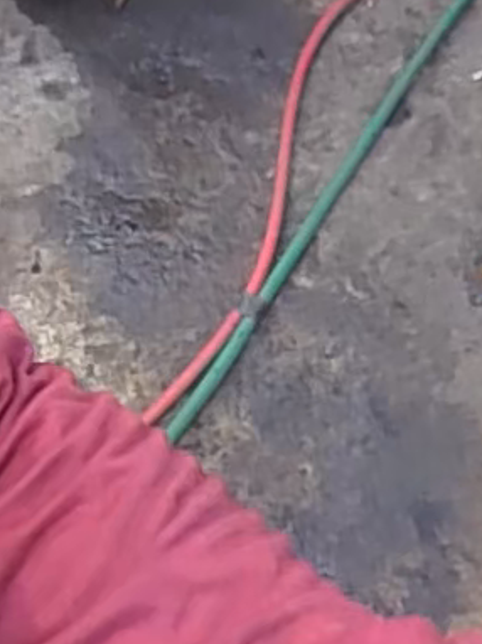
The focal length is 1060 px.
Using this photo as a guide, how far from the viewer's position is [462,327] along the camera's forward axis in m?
1.04

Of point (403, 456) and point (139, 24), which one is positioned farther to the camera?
point (139, 24)

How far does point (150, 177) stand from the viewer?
43.09 inches

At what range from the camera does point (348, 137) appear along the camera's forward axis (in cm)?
114.5

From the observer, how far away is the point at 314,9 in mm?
1229

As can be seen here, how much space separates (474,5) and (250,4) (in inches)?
10.07

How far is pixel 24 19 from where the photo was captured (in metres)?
1.16

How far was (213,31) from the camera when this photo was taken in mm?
1183

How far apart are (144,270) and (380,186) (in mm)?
267

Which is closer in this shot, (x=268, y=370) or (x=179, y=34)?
(x=268, y=370)

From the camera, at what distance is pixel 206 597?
30.2 centimetres

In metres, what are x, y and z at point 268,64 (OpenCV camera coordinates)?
(0.030, -0.279, 1.175)

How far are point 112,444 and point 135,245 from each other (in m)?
0.73

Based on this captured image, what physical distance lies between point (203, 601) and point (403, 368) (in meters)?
0.73

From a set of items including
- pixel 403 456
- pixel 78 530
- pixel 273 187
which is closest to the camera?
pixel 78 530

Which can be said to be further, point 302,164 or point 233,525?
point 302,164

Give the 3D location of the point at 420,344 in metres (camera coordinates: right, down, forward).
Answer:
(0.172, 0.022, 1.031)

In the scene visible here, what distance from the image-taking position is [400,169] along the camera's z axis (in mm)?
1129

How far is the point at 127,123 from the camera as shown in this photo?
112.8 centimetres

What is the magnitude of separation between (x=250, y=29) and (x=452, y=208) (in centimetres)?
30.1

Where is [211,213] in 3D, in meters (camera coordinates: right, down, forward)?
(-0.030, -0.109, 1.080)

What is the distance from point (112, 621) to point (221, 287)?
74.0 cm

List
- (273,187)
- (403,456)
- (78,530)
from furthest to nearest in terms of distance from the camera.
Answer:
(273,187) → (403,456) → (78,530)
